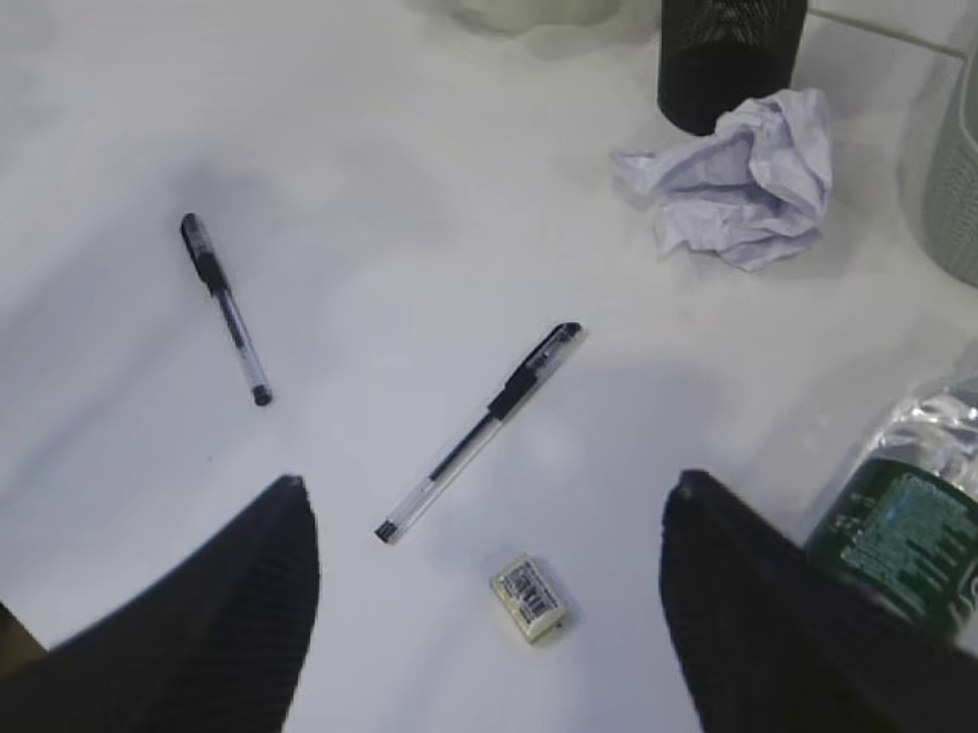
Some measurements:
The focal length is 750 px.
- distance from camera to the eraser: 33 cm
